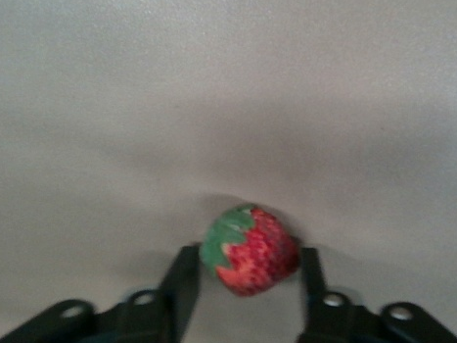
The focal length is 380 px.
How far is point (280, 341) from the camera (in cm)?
17.1
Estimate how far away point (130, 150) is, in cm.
15.3
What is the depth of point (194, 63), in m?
0.15
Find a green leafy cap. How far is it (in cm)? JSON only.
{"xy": [219, 237], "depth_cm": 14.6}
